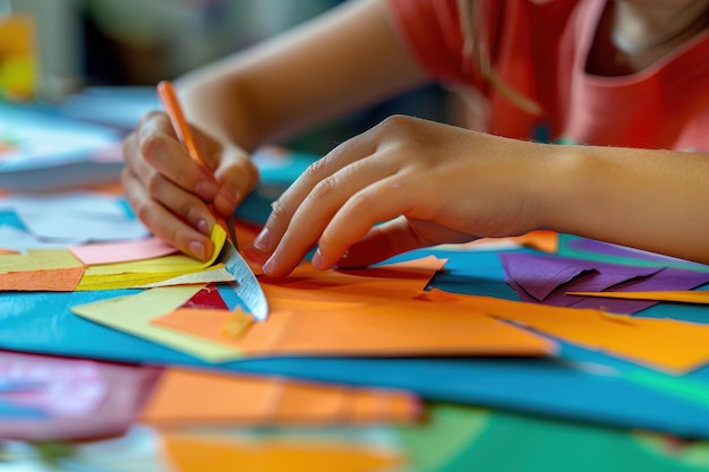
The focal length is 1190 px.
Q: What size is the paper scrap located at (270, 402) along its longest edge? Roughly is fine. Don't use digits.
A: ten centimetres
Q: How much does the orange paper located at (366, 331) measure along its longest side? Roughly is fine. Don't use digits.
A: sixteen centimetres
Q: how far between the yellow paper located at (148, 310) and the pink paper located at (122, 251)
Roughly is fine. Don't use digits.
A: eleven centimetres
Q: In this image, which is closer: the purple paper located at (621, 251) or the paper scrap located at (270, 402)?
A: the paper scrap
